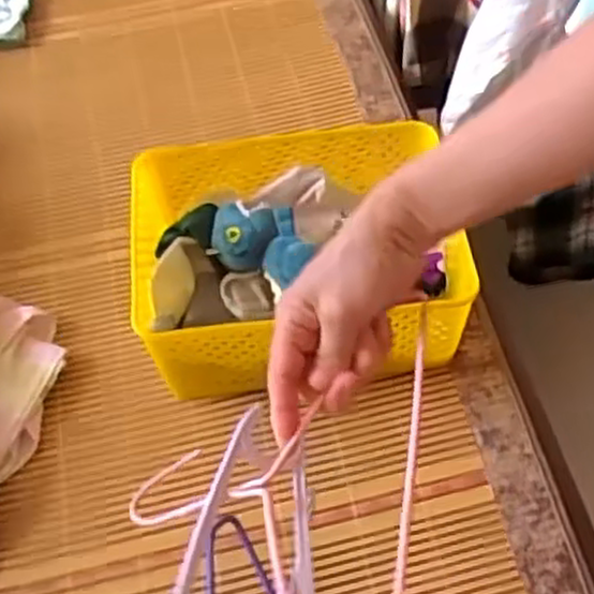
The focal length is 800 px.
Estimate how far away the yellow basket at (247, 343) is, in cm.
74.1
